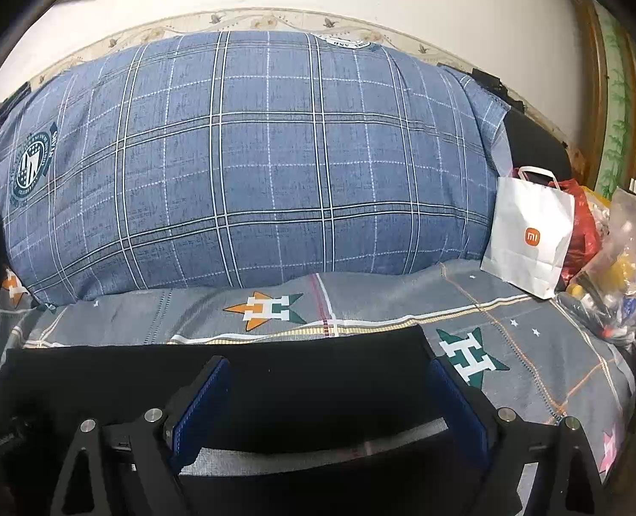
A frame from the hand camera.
Input: For the log: distance between the point at <481, 402> and the point at <333, 311> (m)?
Output: approx 0.245 meters
Input: For the log: distance between the point at <242, 231> and the point at <386, 185> (m)?
Output: approx 0.231 meters
Input: For the log: distance between the point at <472, 416> and the point at <409, 411> (m)?
Output: approx 0.146 meters
Input: Check if the point at <242, 231> is closer to camera than the point at <472, 416>. Answer yes or no.
Output: No.
Input: Can you tell me which is farther away, the point at <386, 185> or the point at <481, 402>?
Output: It's the point at <386, 185>.
Input: Out of the point at <333, 311> and the point at <409, 411>, which one is the farther away?
Output: It would be the point at <333, 311>.
Input: Need depth of the point at <194, 170> from the camera. I need it in m.
Output: Its depth is about 0.324 meters.
